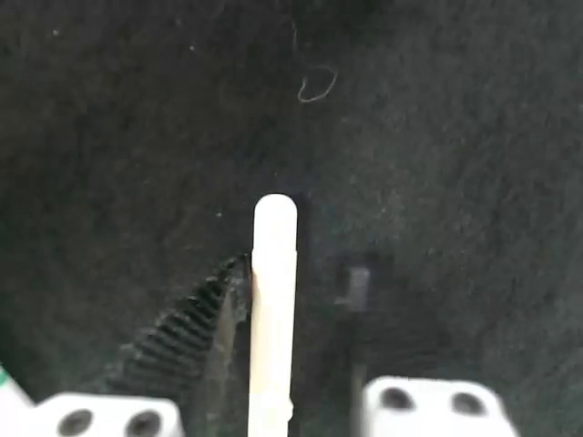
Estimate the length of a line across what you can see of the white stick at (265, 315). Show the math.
Real span: about 1.3 cm
Edges: (250, 315), (293, 316)
Apparent span = sqrt((293 - 250)^2 + (316 - 315)^2) = 43 px
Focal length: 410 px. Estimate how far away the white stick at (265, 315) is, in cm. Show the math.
Distance = focal length * real span / apparent span = 410 * 1.3 / 43 = 12.4 cm
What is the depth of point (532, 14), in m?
0.117
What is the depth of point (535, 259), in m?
0.136
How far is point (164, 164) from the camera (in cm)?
11.4
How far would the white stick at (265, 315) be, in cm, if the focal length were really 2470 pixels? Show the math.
Distance = focal length * real span / apparent span = 2470 * 1.3 / 43 = 74.7 cm
